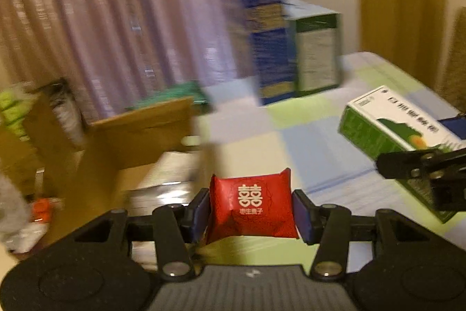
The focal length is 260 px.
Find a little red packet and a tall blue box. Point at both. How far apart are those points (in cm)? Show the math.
Little red packet: pixel (256, 205), depth ~ 13.4 cm
Tall blue box: pixel (256, 22), depth ~ 48.2 cm
Offset in the image plane ~ 25.2 cm
Depth offset = 48.2 - 13.4 = 34.8 cm
Straight-line distance = sqrt(offset in the image plane**2 + depth offset**2) = sqrt(25.2**2 + 34.8**2) = 43.0 cm
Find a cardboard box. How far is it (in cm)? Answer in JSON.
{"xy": [314, 27], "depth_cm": 50.9}
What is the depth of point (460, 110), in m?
0.77
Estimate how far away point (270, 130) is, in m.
0.53
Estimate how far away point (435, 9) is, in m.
0.74
